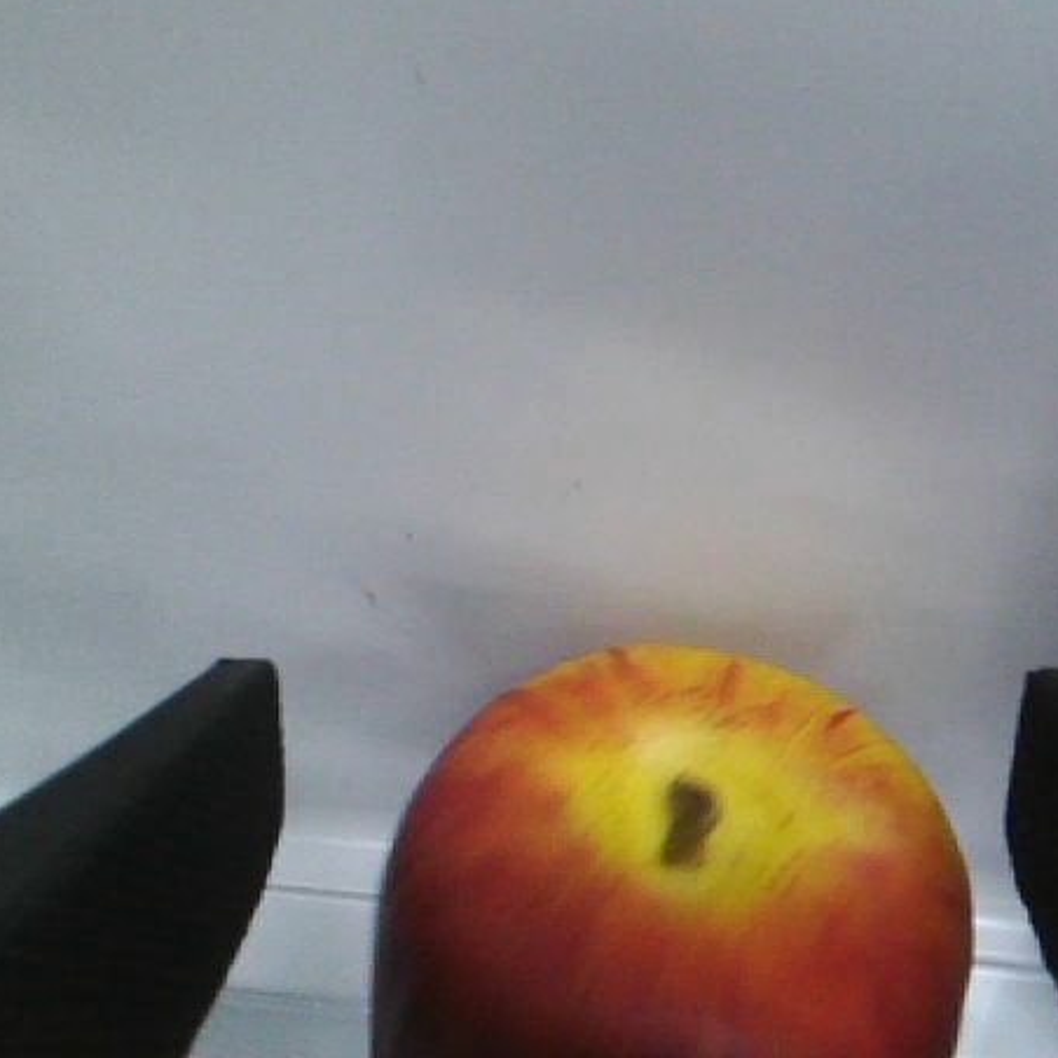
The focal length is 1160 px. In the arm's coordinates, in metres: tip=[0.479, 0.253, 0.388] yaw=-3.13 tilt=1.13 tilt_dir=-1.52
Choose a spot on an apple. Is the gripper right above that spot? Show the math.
Apple: at (672, 871)
Spot straight below the gripper: (665, 809)
Offset right in the picture ≈ 0.001 m
Offset up in the picture ≈ -0.008 m
Picture right, in the arm's axes = (cos(yaw), sin(yaw)) = (cos(-3.13), sin(-3.13)) = (-1.000, -0.012)
Picture up, in the arm's axes = (-sin(yaw), cos(yaw)) = (0.012, -1.000)
Move = offset right × picture right + offset up × picture up = 0.001 × (-1.000, -0.012) + (-0.008) × (0.012, -1.000) = (-0.001, 0.008) m
Goal = tip + move = (0.479, 0.253) + (-0.001, 0.008) = (0.478, 0.261) m
Distance to move = √((-0.001)² + 0.008²) = 0.008 m
Lined up (within 0.02 m)? 0.008 < 0.02, so yes
